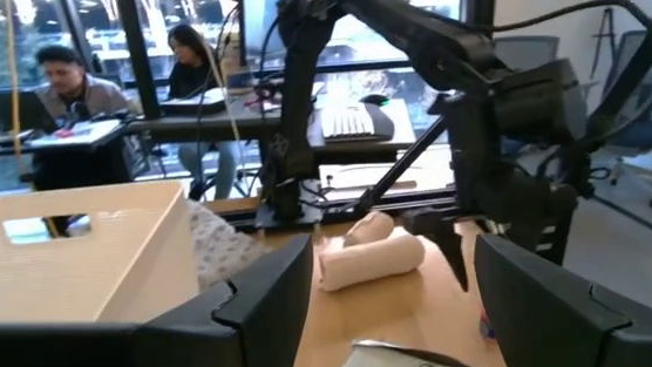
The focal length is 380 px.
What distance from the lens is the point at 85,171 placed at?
74.67 inches

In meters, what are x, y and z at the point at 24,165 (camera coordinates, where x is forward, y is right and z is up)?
(1.805, -1.379, 0.080)

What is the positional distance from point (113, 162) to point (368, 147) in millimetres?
1507

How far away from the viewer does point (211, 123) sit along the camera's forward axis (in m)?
1.013

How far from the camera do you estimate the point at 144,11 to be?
1.009 m

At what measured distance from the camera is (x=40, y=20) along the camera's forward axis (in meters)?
2.933

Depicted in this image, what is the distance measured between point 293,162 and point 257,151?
35.8cm

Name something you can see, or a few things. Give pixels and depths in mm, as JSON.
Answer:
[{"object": "table", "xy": [362, 313], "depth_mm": 507}]

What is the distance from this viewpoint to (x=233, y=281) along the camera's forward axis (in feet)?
0.249

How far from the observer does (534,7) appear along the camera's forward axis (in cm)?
255.1

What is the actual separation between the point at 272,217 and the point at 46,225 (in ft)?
1.261

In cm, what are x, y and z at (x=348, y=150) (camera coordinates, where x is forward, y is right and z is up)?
(100.1, 6.2, 8.6)

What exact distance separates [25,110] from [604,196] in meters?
3.528

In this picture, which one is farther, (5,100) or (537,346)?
(5,100)

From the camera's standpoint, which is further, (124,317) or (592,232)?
(592,232)

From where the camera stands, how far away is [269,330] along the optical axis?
0.072 metres

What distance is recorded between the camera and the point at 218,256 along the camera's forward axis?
580 millimetres

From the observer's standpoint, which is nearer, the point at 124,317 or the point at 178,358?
the point at 178,358
